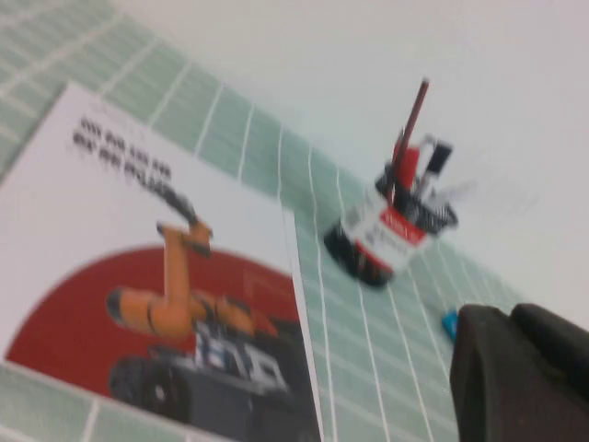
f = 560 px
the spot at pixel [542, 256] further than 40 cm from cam Yes.
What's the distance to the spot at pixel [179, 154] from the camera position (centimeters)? Approx. 49.7 cm.
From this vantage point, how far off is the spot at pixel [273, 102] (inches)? Approx. 30.8 in.
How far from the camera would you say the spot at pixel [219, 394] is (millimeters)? Approx. 301 mm.
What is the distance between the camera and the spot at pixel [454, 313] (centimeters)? Approx. 61.4 cm.
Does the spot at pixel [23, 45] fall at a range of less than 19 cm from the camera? No.
